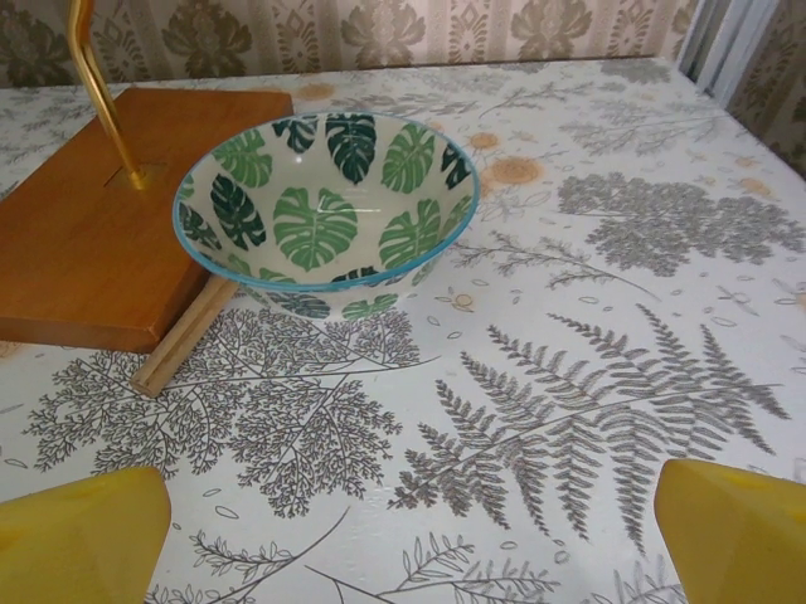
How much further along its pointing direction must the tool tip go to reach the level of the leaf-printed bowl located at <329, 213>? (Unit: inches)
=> About 7in along the axis.
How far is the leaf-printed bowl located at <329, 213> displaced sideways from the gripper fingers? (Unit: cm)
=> 4cm to the left, approximately.
